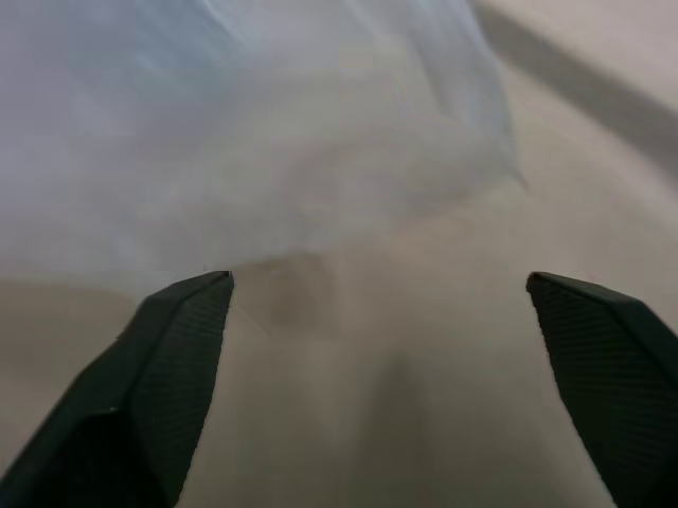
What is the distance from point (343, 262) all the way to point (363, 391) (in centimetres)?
4.5

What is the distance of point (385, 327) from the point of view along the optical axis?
12.8cm

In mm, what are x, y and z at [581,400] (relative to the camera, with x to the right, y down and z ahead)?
(46, 28, 79)

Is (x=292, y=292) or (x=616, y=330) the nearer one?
(x=616, y=330)

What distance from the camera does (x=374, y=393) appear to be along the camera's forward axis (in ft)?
0.37

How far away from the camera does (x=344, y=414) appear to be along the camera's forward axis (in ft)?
0.35

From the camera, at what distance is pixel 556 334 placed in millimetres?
88

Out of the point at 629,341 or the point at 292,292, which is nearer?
the point at 629,341

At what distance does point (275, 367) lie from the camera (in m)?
0.11

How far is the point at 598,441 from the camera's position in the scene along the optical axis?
73 millimetres

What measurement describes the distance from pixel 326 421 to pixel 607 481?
6.0cm

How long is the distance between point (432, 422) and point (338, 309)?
43 mm

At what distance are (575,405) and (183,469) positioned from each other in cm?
7.3

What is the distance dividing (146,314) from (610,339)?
0.08 m

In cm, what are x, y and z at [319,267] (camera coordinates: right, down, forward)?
(-0.7, 0.4, 13.9)

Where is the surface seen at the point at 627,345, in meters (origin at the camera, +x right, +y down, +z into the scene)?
(0.046, 0.015, 0.066)

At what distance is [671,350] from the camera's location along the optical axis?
0.06m

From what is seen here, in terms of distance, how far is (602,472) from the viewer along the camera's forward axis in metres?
0.07

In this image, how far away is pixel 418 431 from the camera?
10.5cm

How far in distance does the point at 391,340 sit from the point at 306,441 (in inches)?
1.58
